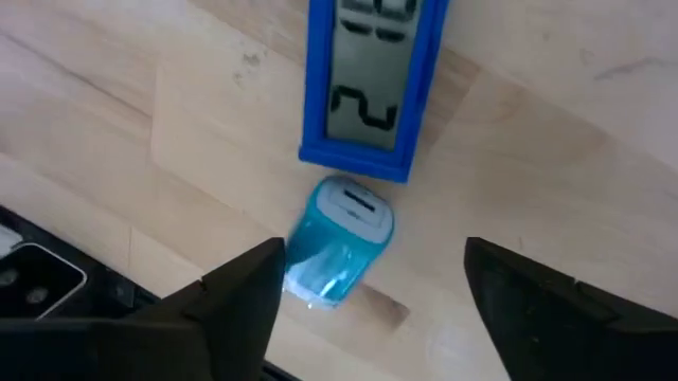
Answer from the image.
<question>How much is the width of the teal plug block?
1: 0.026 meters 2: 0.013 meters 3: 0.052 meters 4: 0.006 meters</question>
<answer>1: 0.026 meters</answer>
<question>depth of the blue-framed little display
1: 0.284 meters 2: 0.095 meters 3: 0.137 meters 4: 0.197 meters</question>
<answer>2: 0.095 meters</answer>
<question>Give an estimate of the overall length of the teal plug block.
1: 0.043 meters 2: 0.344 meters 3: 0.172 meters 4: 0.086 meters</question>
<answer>1: 0.043 meters</answer>
